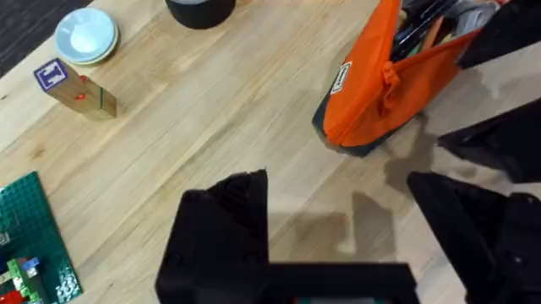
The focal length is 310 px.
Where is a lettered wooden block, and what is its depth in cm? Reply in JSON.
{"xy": [73, 87], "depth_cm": 32.0}
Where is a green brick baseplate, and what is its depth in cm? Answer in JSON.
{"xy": [34, 232], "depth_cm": 35.7}
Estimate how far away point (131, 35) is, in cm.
41.6
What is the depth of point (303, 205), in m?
0.35
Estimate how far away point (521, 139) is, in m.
0.20
